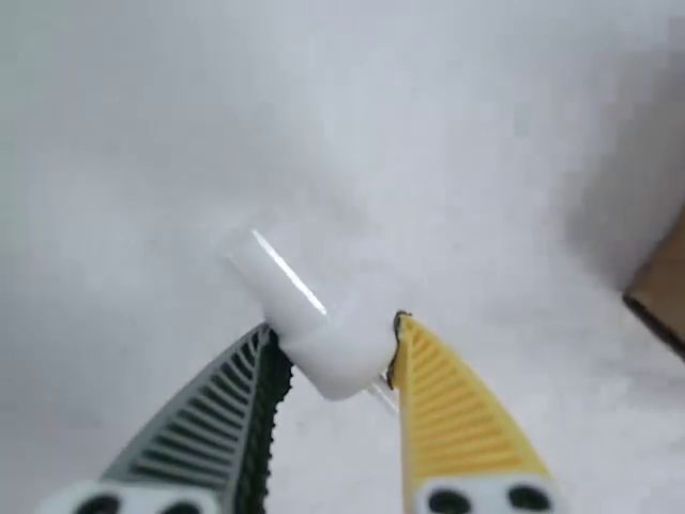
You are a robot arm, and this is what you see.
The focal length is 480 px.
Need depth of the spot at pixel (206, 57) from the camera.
14.5 centimetres
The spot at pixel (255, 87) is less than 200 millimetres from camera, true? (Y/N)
Y
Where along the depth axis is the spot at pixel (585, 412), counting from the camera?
19.9 centimetres
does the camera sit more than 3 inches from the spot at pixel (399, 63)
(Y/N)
Y
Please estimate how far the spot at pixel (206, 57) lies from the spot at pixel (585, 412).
19.5 centimetres
